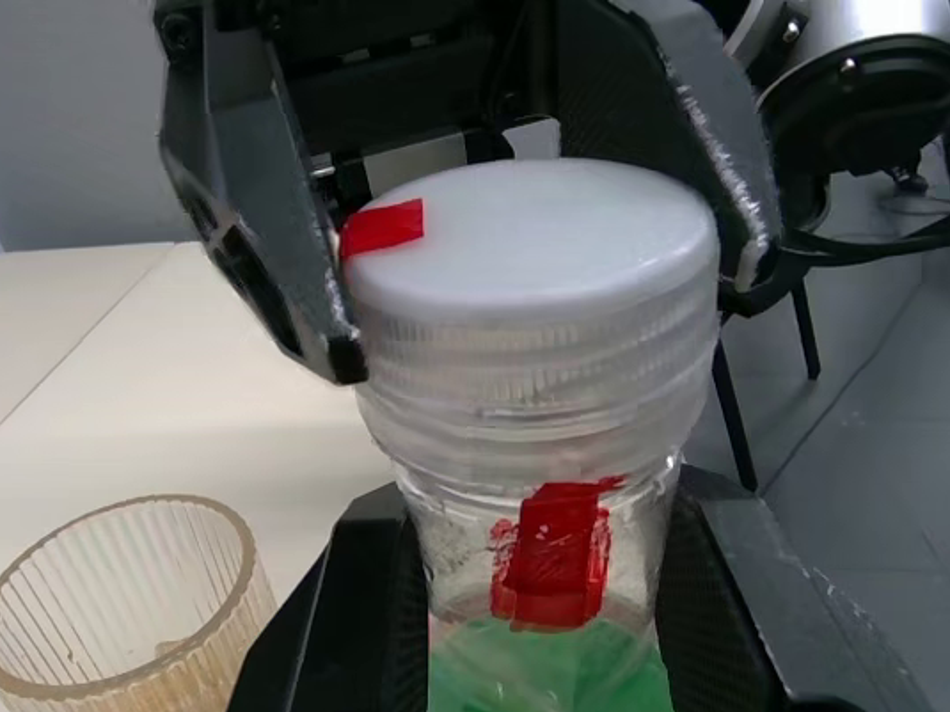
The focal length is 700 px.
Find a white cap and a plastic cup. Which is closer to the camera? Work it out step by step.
White cap: pixel (547, 309), depth ≈ 5.7 cm
Plastic cup: pixel (121, 711), depth ≈ 16.0 cm
Depths: 5.7 < 16.0
Closer to the camera: white cap
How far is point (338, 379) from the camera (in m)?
0.063
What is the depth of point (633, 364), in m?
0.062
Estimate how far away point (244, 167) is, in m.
0.072
